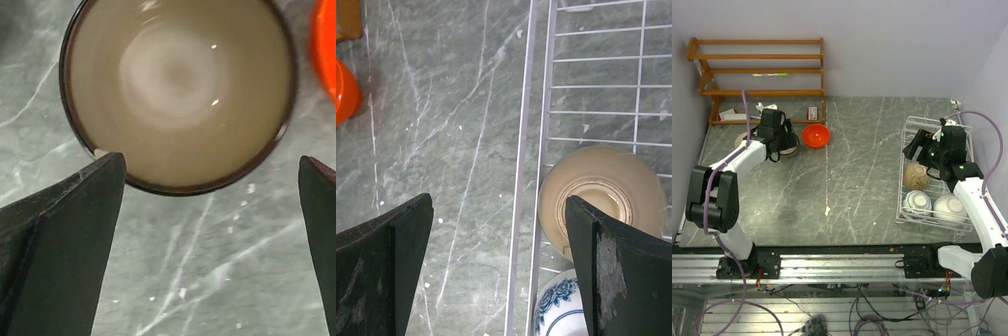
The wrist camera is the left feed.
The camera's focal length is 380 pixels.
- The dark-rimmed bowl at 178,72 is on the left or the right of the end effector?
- left
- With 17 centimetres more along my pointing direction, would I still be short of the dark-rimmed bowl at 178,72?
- no
